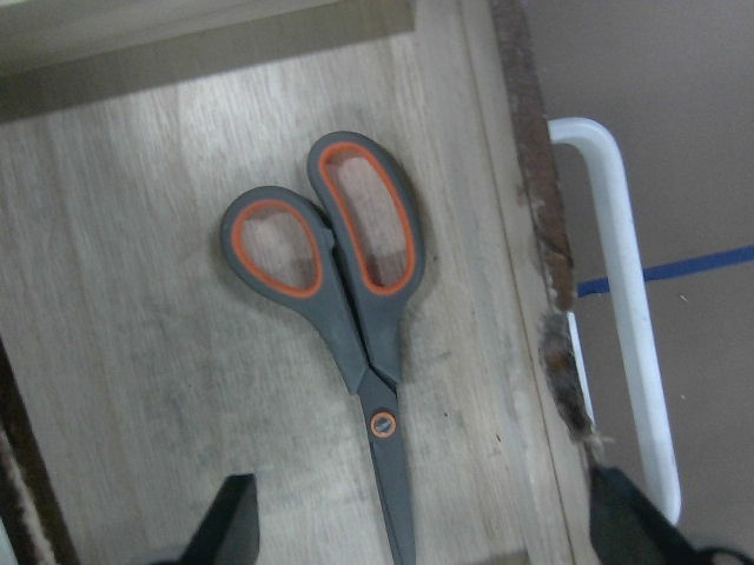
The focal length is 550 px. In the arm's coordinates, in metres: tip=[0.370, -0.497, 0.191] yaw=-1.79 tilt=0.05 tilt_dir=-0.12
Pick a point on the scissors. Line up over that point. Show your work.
Scissors: at (355, 311)
Going straight down, the gripper lands at: (409, 408)
Offset right in the image ≈ -0.022 m
Offset up in the image ≈ 0.043 m
Image right, in the arm's axes = (cos(yaw), sin(yaw)) = (cos(-1.79), sin(-1.79)) = (-0.217, -0.976)
Image up, in the arm's axes = (-sin(yaw), cos(yaw)) = (0.976, -0.217)
Move = offset right · image right + offset up · image up = -0.022 · (-0.217, -0.976) + 0.043 · (0.976, -0.217) = (0.047, 0.012) m
New position = tip + move = (0.370, -0.497) + (0.047, 0.012) = (0.417, -0.485) m
Distance to move = √(0.047² + 0.012²) = 0.049 m
Lined up already (within 0.02 m)? 0.049 ≥ 0.02, so no
